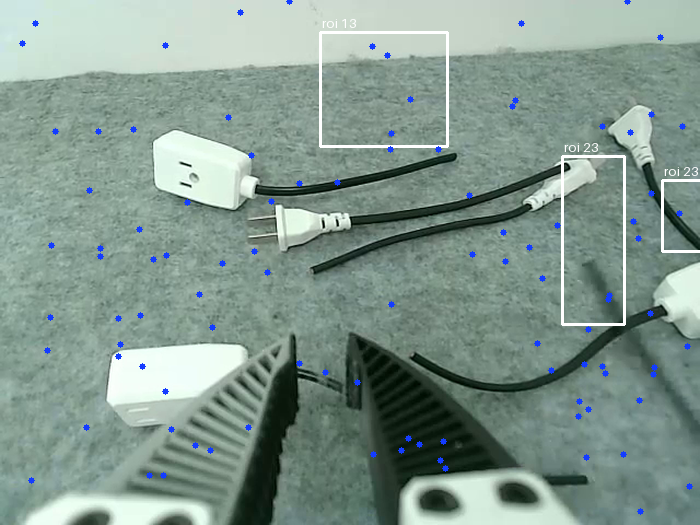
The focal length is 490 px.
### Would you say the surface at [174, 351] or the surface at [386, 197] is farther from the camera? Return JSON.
{"value": "surface at [386, 197]"}

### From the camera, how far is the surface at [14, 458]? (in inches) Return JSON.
{"value_in": 7.4}

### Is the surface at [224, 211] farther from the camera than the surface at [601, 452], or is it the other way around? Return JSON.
{"value": "surface at [224, 211]"}

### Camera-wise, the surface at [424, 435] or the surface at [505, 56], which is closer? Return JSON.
{"value": "surface at [424, 435]"}

